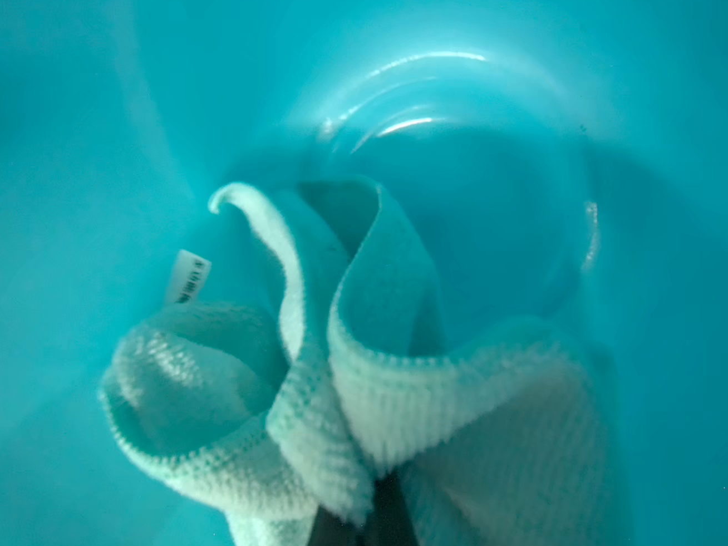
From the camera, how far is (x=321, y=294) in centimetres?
10.9

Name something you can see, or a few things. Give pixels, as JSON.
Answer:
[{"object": "cloth", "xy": [409, 393]}]

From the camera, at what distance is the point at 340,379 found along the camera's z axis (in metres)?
0.09

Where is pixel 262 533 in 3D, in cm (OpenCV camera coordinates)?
(-3.2, 7.6, 12.0)

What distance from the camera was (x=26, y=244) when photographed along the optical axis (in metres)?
0.11

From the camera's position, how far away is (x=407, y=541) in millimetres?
67

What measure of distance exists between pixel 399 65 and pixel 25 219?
0.402ft

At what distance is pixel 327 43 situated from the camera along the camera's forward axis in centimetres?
11.8

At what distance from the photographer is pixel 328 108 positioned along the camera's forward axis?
13.4 centimetres

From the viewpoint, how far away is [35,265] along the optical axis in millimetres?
113

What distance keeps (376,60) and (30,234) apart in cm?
11.8

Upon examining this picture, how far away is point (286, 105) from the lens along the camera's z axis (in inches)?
5.10

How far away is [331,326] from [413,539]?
45 millimetres

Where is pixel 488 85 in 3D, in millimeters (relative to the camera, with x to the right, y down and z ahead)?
(41, -57, 120)
